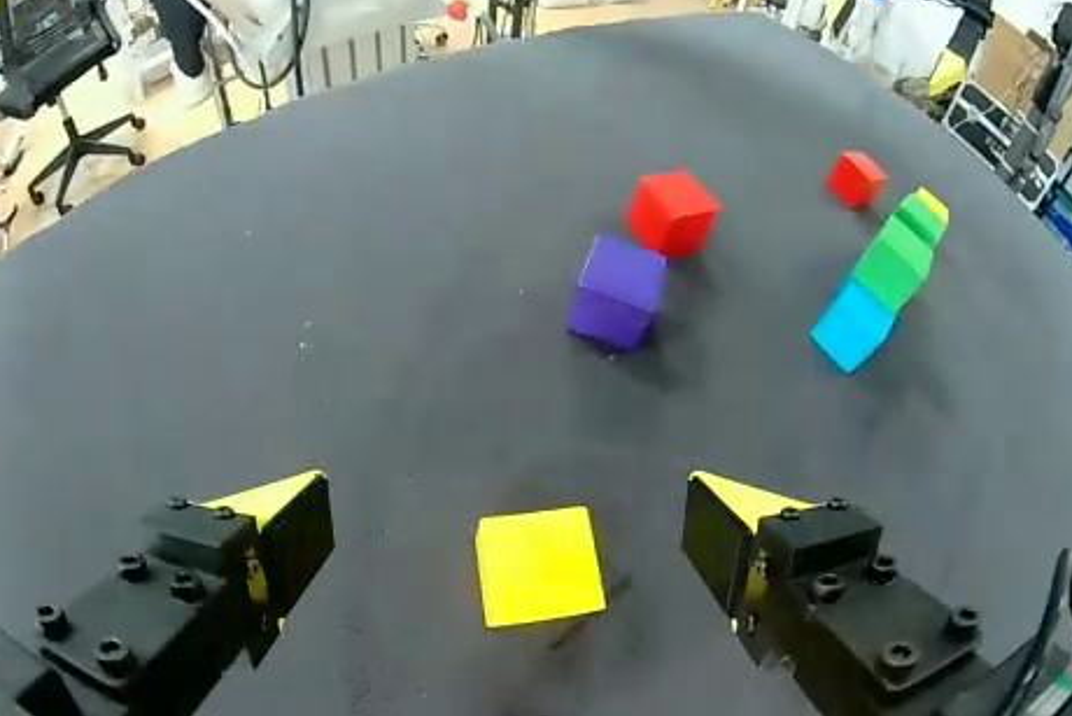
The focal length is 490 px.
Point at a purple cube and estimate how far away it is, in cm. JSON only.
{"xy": [616, 302], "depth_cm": 17.6}
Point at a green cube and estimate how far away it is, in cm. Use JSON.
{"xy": [896, 260], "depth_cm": 17.5}
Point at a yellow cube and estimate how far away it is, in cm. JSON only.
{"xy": [539, 558], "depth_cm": 11.4}
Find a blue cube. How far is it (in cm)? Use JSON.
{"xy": [854, 325], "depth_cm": 19.5}
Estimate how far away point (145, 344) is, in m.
0.17
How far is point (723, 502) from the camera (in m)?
0.09
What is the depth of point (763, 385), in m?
0.19
